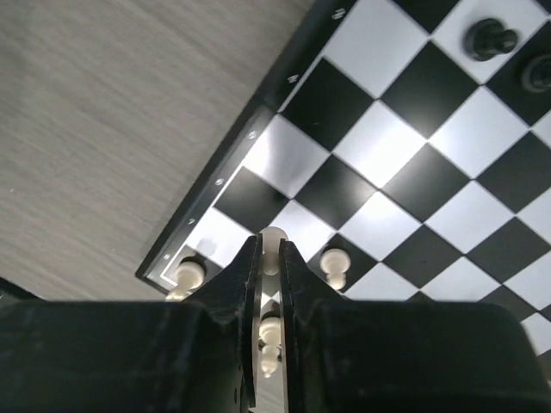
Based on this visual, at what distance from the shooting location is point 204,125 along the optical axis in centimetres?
18.3

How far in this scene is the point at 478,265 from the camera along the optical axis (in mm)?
186

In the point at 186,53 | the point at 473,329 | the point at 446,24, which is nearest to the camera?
the point at 473,329

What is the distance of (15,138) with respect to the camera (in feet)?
0.65

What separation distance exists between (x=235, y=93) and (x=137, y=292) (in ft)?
0.53

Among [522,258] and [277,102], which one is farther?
[522,258]

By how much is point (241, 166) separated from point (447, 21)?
110 mm

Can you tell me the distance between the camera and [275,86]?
0.15 m

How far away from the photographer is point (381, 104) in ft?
0.50

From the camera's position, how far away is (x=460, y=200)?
0.556 ft

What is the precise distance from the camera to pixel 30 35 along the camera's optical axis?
0.559 ft

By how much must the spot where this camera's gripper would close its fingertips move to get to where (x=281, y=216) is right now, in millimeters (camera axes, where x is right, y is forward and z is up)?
(5, 35, 12)

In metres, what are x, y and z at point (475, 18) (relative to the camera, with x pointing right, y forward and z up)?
(0.080, 0.134, 0.075)

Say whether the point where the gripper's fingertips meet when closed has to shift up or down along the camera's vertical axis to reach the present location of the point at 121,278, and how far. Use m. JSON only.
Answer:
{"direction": "down", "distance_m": 0.034}

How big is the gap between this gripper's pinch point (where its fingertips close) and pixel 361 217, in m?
0.06

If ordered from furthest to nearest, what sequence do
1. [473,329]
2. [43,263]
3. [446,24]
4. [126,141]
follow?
1. [43,263]
2. [126,141]
3. [446,24]
4. [473,329]

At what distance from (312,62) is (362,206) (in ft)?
0.25

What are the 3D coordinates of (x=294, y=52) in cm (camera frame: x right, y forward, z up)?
(0.8, 14.8, 6.7)

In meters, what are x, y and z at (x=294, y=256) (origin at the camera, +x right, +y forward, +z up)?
(0.006, 0.119, -0.018)

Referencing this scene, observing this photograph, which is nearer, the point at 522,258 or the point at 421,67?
the point at 421,67

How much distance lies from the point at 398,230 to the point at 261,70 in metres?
0.11

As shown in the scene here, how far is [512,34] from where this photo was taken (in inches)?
4.65

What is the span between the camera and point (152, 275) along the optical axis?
21.5 cm

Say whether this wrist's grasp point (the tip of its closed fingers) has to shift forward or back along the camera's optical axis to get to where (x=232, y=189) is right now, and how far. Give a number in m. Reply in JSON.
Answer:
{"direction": "forward", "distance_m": 0.031}

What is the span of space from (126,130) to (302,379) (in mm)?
172

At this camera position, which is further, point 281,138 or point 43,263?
point 43,263

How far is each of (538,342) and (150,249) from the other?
247 mm
